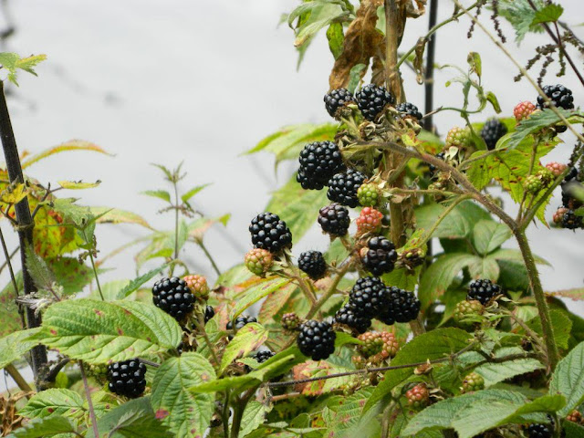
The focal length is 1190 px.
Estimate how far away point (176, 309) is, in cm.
47.1
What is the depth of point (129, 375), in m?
0.488
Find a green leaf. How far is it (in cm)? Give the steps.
Position in the image: (109, 329)
Endpoints: (34, 335), (182, 333)
Span in pixels = √((182 - 34)² + (335 - 333)²) = 148 px
Real span ≈ 5.6 cm
Depth = focal length · real span / span in pixels = 1190 · 5.6 / 148 = 45.0 cm
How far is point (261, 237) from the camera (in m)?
0.487
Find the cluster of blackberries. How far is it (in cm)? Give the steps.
Position in the image: (377, 305)
Endpoints: (337, 312), (419, 301)
Span in pixels = √((419 - 337)² + (312 - 301)²) = 83 px
Real span ≈ 3.4 cm
Depth = focal length · real span / span in pixels = 1190 · 3.4 / 83 = 48.7 cm
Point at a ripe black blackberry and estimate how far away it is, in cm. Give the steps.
Position in the image: (318, 164)
Endpoints: (302, 187), (335, 143)
Span in pixels = √((335 - 302)² + (187 - 143)²) = 55 px
Real span ≈ 2.4 cm
Depth = focal length · real span / span in pixels = 1190 · 2.4 / 55 = 51.9 cm
